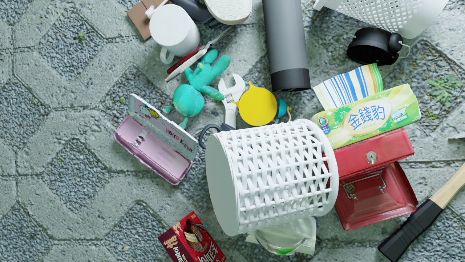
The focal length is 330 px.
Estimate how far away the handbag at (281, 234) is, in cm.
66.6
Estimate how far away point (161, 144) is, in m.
0.741
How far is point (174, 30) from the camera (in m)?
0.711
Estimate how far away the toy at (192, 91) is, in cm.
75.3
